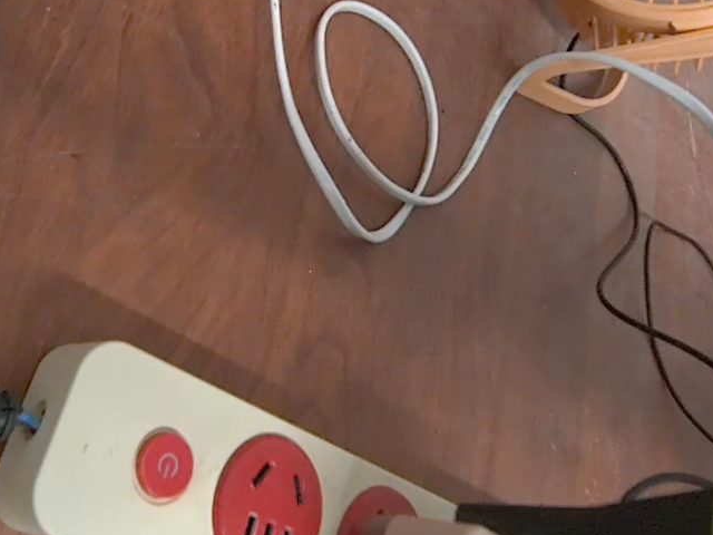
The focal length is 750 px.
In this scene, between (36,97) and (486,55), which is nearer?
(36,97)

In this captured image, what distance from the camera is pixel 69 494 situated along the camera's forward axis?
17.3cm

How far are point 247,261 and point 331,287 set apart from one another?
0.120 ft

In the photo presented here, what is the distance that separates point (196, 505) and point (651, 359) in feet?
0.97

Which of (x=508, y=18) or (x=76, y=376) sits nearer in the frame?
(x=76, y=376)

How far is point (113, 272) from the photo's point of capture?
0.695ft

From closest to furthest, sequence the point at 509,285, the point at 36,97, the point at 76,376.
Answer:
the point at 76,376 < the point at 36,97 < the point at 509,285

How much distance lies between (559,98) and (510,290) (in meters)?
0.10

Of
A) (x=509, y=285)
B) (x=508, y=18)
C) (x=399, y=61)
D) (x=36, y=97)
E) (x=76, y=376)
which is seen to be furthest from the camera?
(x=508, y=18)

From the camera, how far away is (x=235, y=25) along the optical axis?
9.92 inches

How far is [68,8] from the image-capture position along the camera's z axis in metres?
0.21

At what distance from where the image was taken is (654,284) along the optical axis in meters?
0.43

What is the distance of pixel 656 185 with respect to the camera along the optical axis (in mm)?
452

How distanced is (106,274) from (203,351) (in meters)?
0.04

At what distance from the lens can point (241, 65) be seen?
252 mm

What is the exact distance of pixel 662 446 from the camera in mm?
414

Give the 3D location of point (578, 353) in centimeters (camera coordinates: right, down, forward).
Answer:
(10.2, 3.6, 37.3)

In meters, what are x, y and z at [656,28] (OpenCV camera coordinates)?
(0.129, -0.099, 0.331)

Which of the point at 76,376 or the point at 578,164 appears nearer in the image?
the point at 76,376

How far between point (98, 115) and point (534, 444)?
0.743 ft

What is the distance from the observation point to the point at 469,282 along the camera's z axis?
0.32m

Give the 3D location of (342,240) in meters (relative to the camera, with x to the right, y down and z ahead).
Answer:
(-0.007, -0.010, 0.276)

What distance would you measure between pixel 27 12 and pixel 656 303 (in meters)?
0.35
